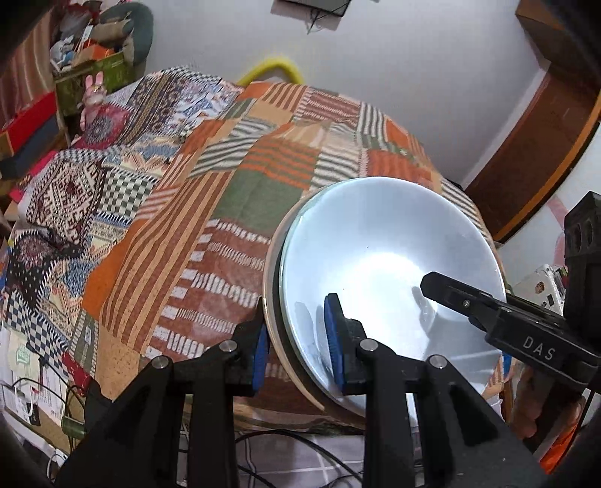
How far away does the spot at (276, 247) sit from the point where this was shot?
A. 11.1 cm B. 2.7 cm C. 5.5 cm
A. 11.1 cm
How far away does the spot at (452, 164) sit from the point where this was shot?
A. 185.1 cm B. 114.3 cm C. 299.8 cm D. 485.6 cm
A. 185.1 cm
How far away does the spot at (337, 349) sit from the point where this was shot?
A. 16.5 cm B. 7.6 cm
B. 7.6 cm
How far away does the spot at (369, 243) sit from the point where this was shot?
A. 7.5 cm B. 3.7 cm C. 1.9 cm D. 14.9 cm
D. 14.9 cm
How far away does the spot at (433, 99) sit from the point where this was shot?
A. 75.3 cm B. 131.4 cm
B. 131.4 cm
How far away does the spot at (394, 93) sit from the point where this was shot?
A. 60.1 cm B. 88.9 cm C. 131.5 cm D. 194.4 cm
C. 131.5 cm
